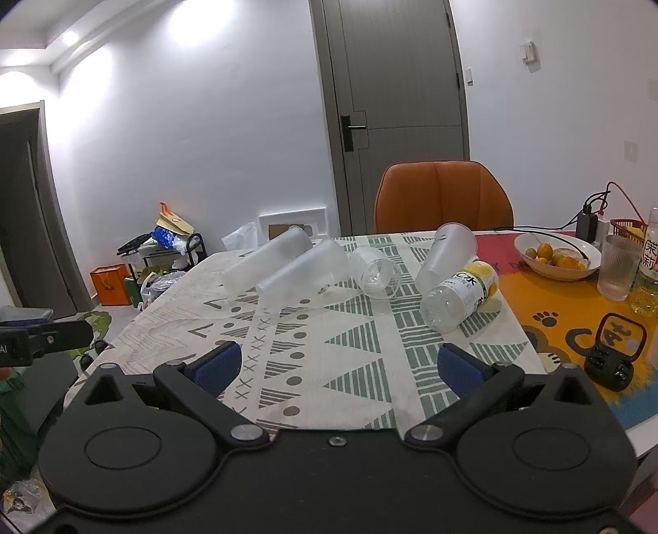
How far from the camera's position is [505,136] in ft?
4.054

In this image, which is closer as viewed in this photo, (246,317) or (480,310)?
(480,310)

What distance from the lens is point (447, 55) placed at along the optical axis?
149.6 centimetres

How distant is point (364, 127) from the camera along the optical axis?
1736 millimetres

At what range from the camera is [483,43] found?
1127 millimetres

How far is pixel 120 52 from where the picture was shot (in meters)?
1.449

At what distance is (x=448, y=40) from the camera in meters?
1.451

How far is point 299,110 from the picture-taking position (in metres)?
1.698

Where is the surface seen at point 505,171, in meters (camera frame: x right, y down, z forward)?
(0.847, -0.496, 1.320)

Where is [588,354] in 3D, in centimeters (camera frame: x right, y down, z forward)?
(31.9, 10.7, 27.9)

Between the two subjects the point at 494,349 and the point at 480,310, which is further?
the point at 480,310

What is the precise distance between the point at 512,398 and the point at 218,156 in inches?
82.54

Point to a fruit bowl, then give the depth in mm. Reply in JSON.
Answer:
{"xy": [557, 255], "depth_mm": 497}

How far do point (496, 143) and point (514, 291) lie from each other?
1.249 metres

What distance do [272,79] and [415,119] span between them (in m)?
0.928

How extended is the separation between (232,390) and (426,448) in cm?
33.4

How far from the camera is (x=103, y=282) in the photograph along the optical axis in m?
2.137

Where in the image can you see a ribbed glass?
(619, 267)

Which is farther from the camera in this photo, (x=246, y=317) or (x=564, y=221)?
(x=564, y=221)
